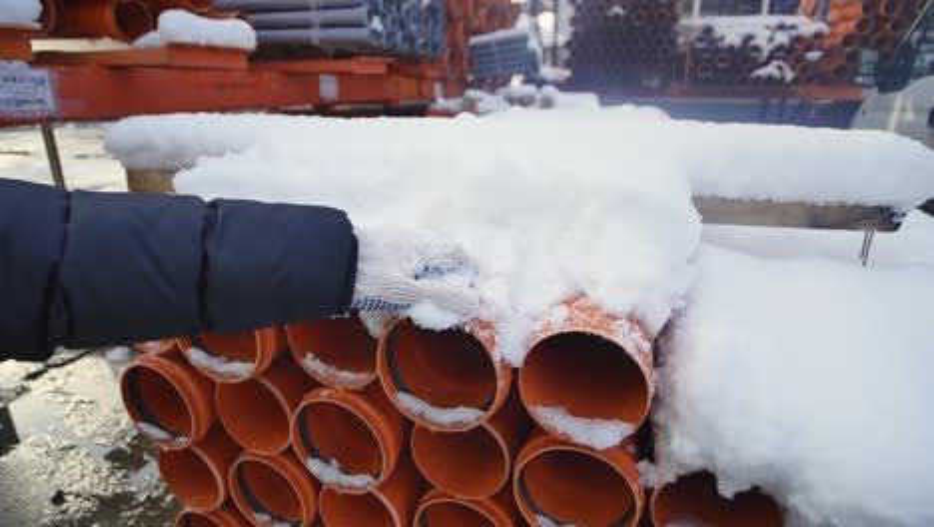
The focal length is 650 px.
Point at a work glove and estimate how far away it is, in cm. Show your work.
Position in the image: (414, 274)
Edges: (358, 262), (473, 286)
Apparent span = sqrt((473 - 358)^2 + (286 - 262)^2) = 117 px
True span ≈ 11.2 cm
Depth = focal length * true span / apparent span = 650 * 11.2 / 117 = 62.2 cm
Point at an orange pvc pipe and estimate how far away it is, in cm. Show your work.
Position in the image: (589, 370)
Edges: (519, 384), (651, 356)
Apparent span = sqrt((651 - 519)^2 + (384 - 356)^2) = 135 px
True span ≈ 13.4 cm
Depth = focal length * true span / apparent span = 650 * 13.4 / 135 = 64.5 cm
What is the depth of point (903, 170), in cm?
70.6
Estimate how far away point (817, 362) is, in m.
0.592
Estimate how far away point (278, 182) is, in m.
0.768
